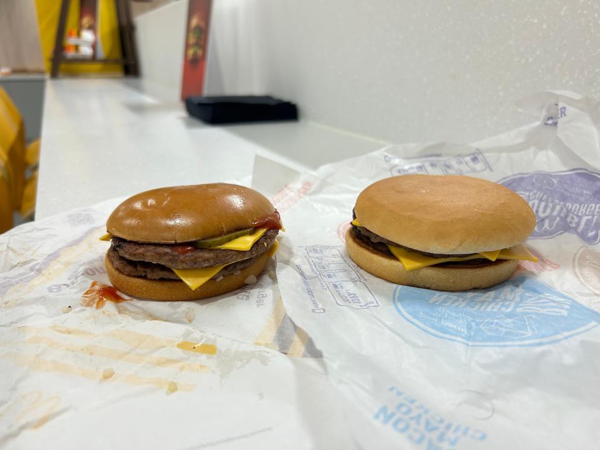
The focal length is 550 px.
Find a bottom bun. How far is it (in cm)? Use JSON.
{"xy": [428, 272], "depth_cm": 30.3}
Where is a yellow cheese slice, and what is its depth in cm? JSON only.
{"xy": [427, 261], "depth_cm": 30.2}
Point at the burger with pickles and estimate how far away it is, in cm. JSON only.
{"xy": [190, 240], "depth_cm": 29.9}
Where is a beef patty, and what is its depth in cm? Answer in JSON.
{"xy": [189, 257], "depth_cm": 29.6}
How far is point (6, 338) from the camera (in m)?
0.267
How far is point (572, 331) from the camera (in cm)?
26.4
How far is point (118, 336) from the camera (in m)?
0.269
